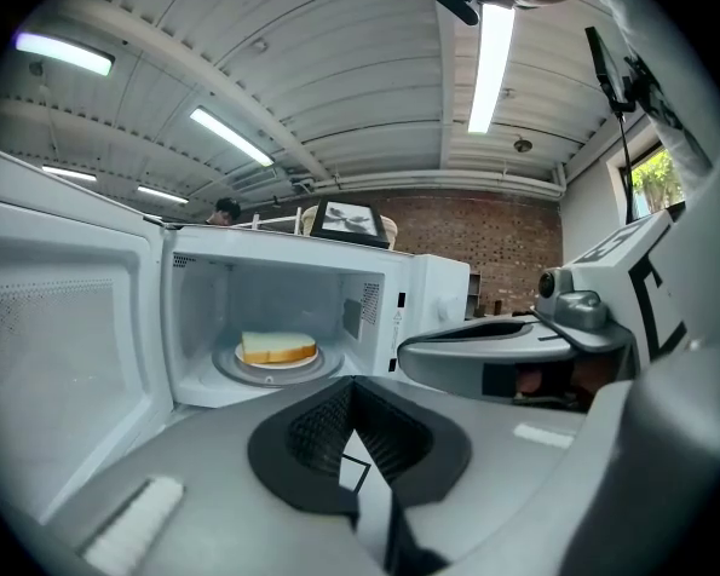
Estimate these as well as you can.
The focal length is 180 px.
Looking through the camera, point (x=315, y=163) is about 251.8 centimetres away.
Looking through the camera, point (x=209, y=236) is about 17.4 centimetres away.
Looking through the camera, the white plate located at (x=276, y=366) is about 25.2 centimetres away.
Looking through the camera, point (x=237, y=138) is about 144.0 centimetres away.
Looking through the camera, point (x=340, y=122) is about 173.8 centimetres away.
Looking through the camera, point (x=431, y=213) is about 255.0 centimetres away.
